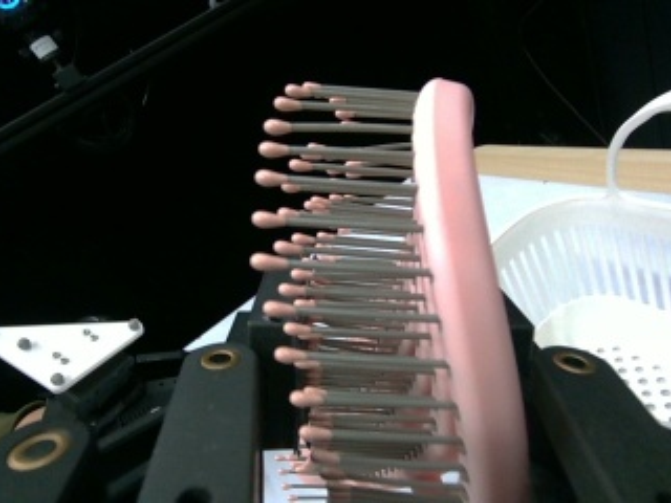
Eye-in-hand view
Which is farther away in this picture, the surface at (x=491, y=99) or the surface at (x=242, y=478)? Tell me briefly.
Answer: the surface at (x=491, y=99)
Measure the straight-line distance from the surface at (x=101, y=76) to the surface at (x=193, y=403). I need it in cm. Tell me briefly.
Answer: Approximately 95.1 cm.
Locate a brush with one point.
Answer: (x=456, y=260)
